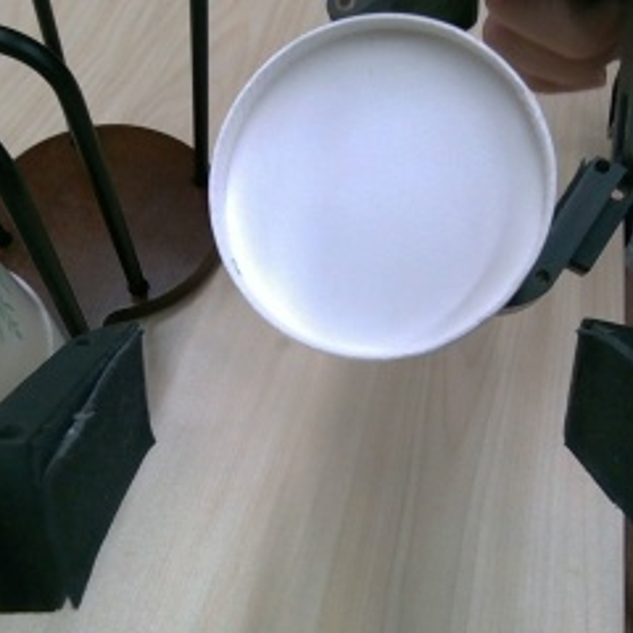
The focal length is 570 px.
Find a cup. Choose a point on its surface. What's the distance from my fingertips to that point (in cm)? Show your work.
Where the fingertips would meet: pixel (352, 354), depth ≈ 11.4 cm
Cup: pixel (383, 178), depth ≈ 9.0 cm
Forward = object depth − fingertip depth = 9.0 − 11.4 = -2.4 cm
Right of the fingertips ≈ 0.3 cm
Down from the fingertips ≈ -2.9 cm
Distance = √(forward² + right² + down²) = √((-2.4)² + 0.3² + (-2.9)²) = 3.8 cm
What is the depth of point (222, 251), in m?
0.095
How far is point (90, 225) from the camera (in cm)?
25.2
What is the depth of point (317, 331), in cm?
9.5
